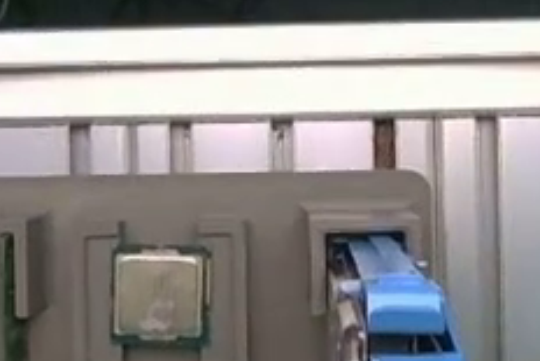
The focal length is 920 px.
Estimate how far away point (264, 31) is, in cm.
36.0
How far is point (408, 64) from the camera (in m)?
0.359
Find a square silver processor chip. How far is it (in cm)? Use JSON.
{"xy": [161, 285], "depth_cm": 33.8}
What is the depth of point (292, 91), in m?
0.359
